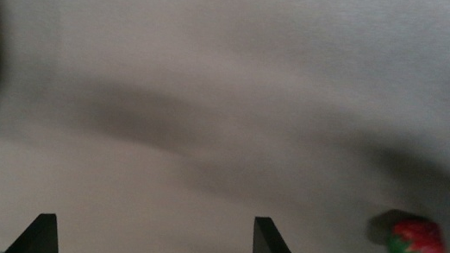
How would the gripper need to translate, in its own coordinates, for its tips to touch the small red strawberry at (416, 245) in cm? Answer in a sentence.
The small red strawberry at (416, 245) is 17.2 centimetres to the right, 3.5 centimetres down and 5.7 centimetres forward.
